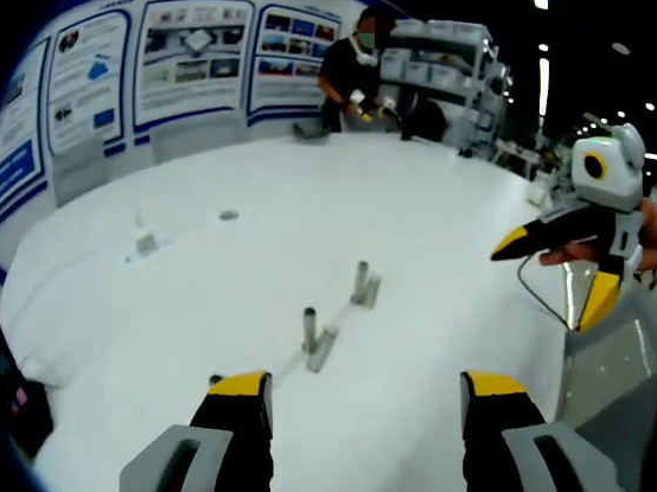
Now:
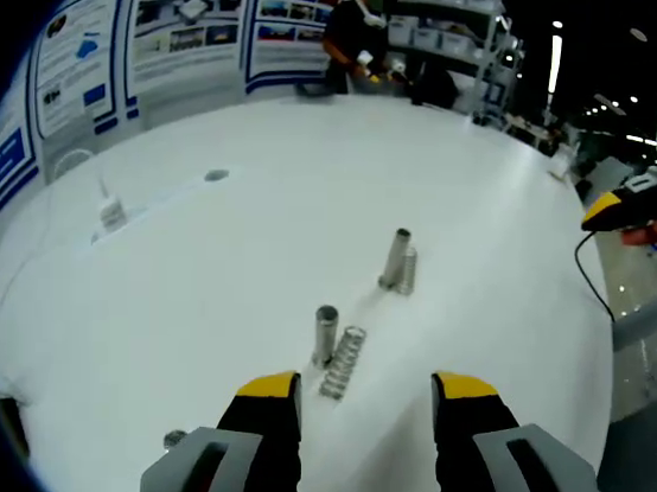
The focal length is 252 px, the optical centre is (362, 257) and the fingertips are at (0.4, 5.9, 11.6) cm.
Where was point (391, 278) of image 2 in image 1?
[359, 296]
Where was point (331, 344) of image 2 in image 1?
[313, 336]
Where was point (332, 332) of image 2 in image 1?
[314, 327]
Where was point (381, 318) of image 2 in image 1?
[349, 322]
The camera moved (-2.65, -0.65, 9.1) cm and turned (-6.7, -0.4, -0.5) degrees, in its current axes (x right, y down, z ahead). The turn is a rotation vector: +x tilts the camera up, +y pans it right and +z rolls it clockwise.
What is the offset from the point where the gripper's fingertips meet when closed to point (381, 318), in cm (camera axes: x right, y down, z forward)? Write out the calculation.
Match in image 1: (349, 322)
Lens distortion: small
Corrected for the turn = (349, 322) rotated by (6.7, 0.4, 0.5) degrees = (351, 291)
Parallax in x = 351 − 381 = -30 px
Pixels from centre = 351 − 362 = -11 px
Depth = (focal length × move right − pixels from centre × move ahead) ÷ parallax = (252 × (-2.65) − (-11) × 9.1) ÷ (-30) = (-667.8 − (-100.1)) ÷ (-30) = -567.7 ÷ (-30) = 18.9 cm
Right of the camera = (x − centre x) × depth ÷ focal length = (381 − 362) × 18.9 ÷ 252 = 1.4 cm
Down from the camera = (y − centre y) × depth ÷ focal length = (318 − 257) × 18.9 ÷ 252 = 4.6 cm
Offset = (right, down, depth) − fingertips = (1.4, 4.6, 18.9) − (0.4, 5.9, 11.6) = (1.0, -1.3, 7.3) cm
Is that point where the fingertips would close? no
